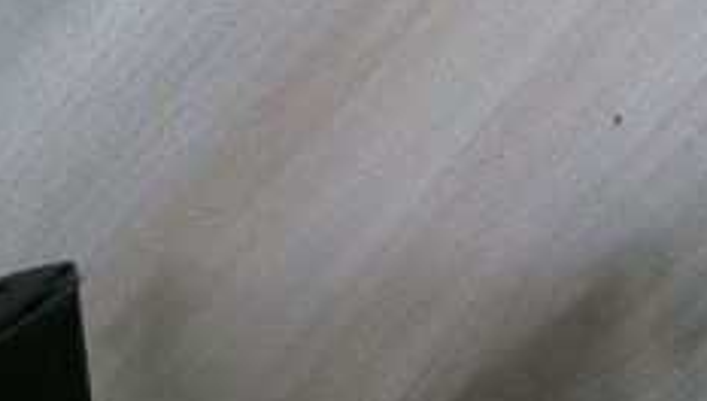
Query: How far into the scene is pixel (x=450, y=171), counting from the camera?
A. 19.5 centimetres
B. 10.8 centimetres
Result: B
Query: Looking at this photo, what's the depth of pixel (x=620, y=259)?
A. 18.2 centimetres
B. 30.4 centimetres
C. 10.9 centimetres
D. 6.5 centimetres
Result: C
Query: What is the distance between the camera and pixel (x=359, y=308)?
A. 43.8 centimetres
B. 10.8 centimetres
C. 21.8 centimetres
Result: B
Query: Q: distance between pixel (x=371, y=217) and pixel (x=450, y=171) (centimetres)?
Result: 1.5 centimetres
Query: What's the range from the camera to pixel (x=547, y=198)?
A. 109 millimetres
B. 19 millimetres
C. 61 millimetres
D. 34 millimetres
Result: A
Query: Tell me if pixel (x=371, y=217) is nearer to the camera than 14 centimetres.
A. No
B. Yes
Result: B
